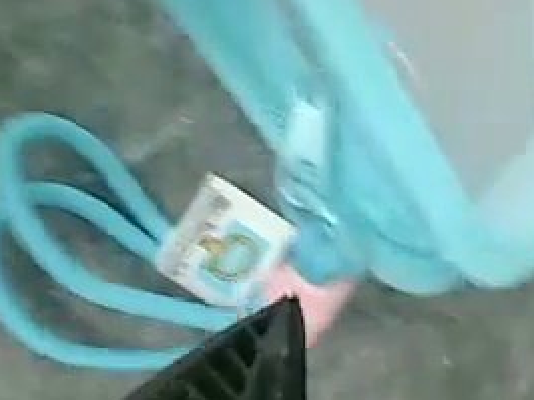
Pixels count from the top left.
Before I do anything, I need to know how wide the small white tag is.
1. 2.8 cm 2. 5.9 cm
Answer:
1.
